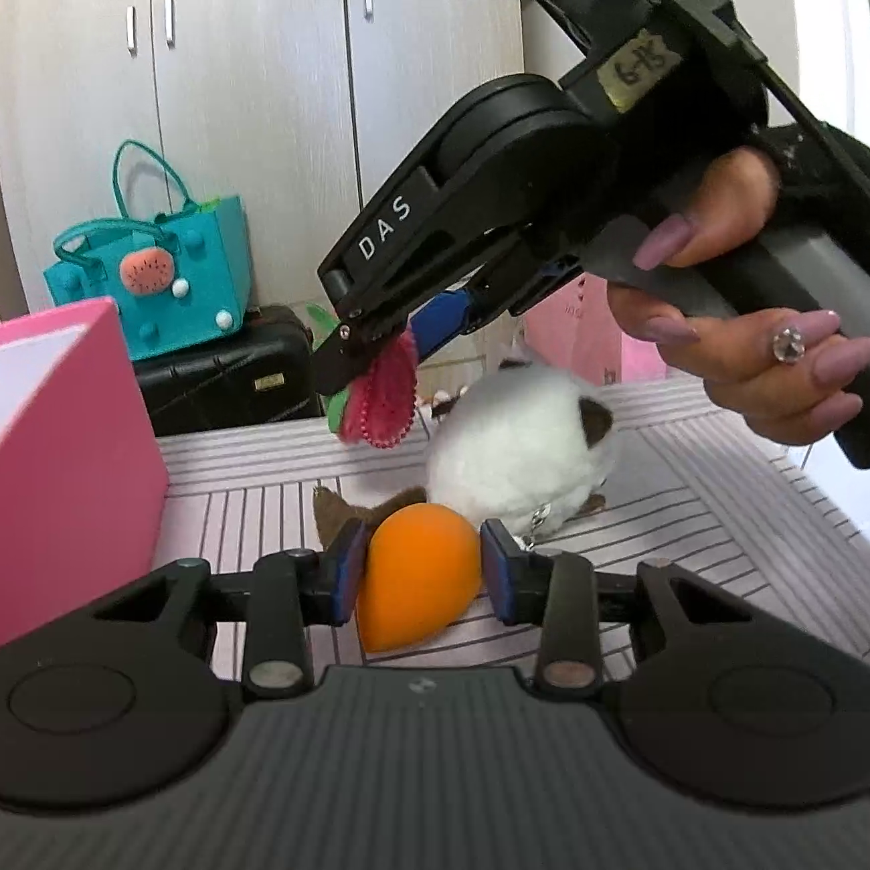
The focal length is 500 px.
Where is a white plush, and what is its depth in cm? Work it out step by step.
Pixel: (510, 451)
Endpoints: (484, 520), (567, 373)
Apparent span = √((567 − 484)² + (520 − 373)²) = 169 px
Real span ≈ 6.9 cm
Distance = focal length × real span ÷ apparent span = 500 × 6.9 ÷ 169 = 20.4 cm
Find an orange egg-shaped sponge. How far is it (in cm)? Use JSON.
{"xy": [421, 575], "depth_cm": 14.7}
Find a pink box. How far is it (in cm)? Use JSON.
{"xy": [38, 400], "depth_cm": 12.8}
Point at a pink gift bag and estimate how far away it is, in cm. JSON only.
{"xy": [573, 330], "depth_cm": 73.2}
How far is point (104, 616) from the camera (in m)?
0.068
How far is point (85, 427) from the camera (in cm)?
16.3
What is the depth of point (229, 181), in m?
0.784
